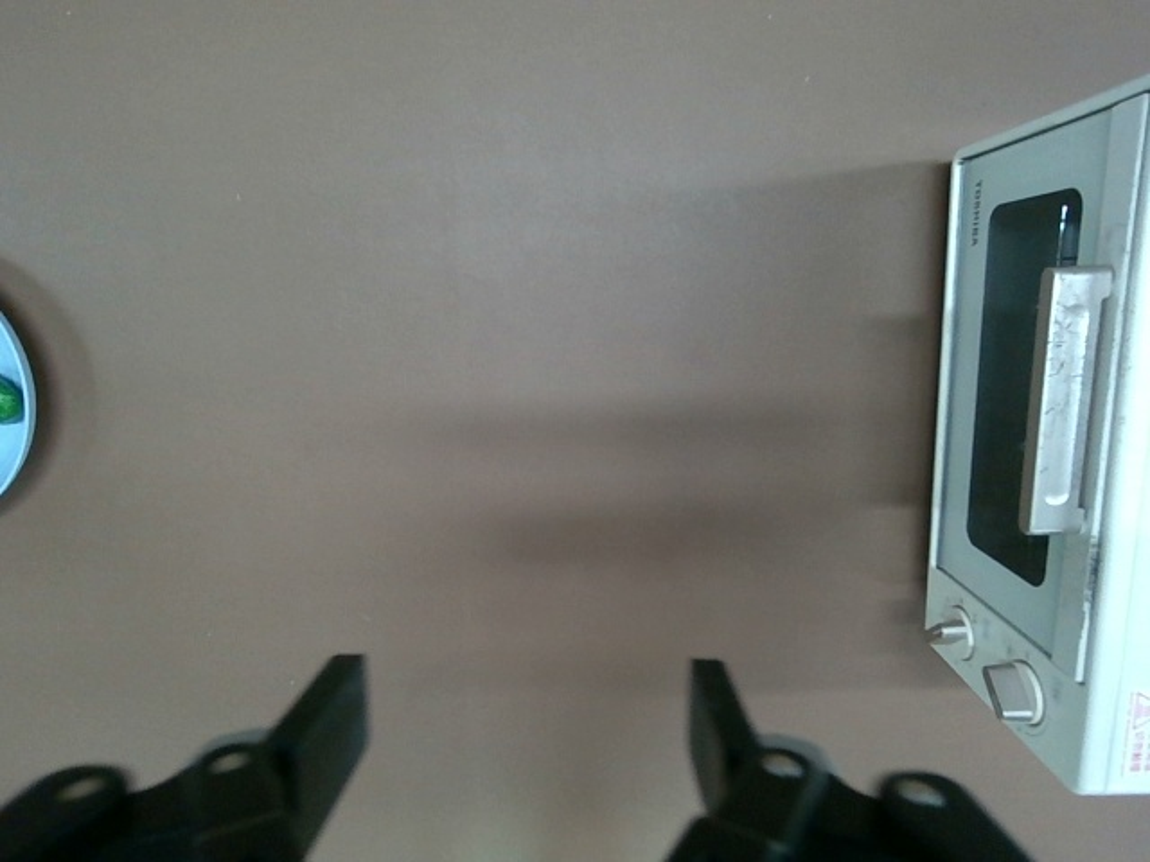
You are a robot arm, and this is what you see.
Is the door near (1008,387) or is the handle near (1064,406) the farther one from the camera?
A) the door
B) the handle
A) the door

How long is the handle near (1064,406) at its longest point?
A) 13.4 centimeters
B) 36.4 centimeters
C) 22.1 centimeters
A) 13.4 centimeters

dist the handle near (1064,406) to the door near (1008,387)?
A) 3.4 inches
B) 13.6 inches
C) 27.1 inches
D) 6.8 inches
A) 3.4 inches

